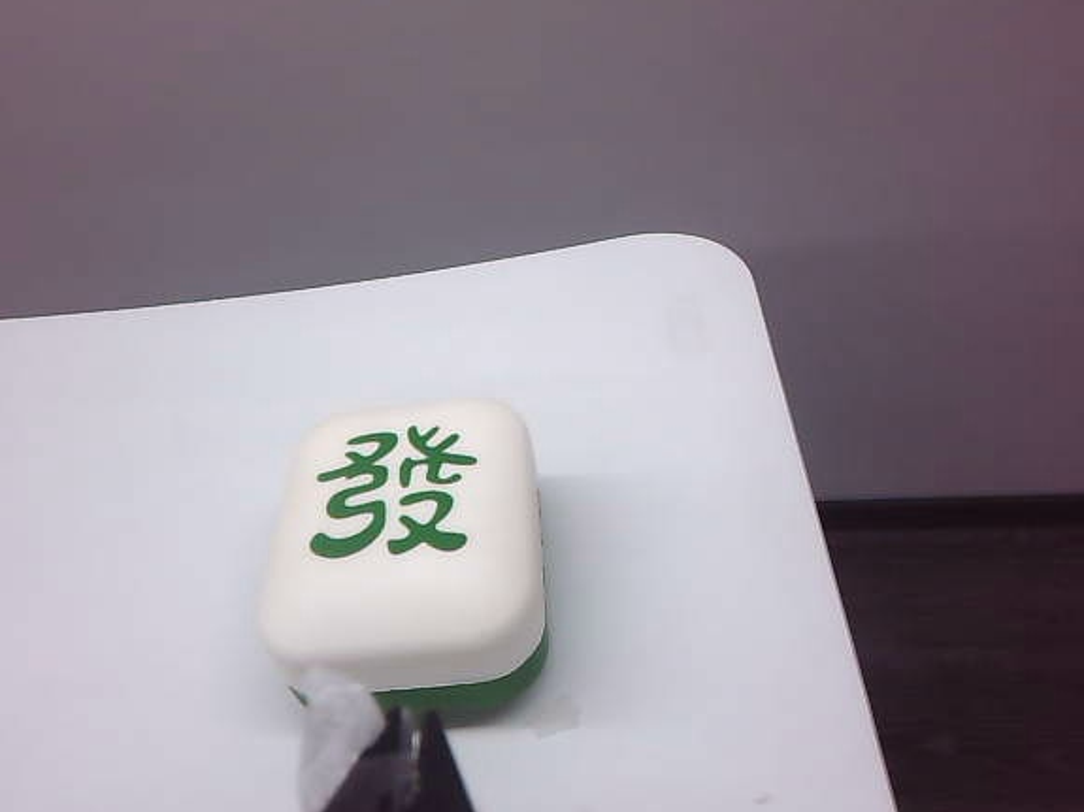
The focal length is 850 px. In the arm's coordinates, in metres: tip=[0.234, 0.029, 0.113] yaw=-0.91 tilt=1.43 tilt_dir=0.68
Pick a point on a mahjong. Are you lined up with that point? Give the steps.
Mahjong: at (406, 541)
Spot straight below the gripper: below the picture
Error right in the picture ≈ -0.035 m
Error up in the picture ≈ 0.120 m
Picture right, in the arm's axes = (cos(yaw), sin(yaw)) = (cos(-0.91), sin(-0.91)) = (0.614, -0.790)
Picture up, in the arm's axes = (-sin(yaw), cos(yaw)) = (0.790, 0.614)
Move = error right · picture right + error up · picture up = -0.035 · (0.614, -0.790) + 0.120 · (0.790, 0.614) = (0.073, 0.101) m
Target = tip + move = (0.234, 0.029) + (0.073, 0.101) = (0.307, 0.130) m
Distance to move = √(0.073² + 0.101²) = 0.125 m
Lined up (within 0.02 m)? 0.125 ≥ 0.02, so no
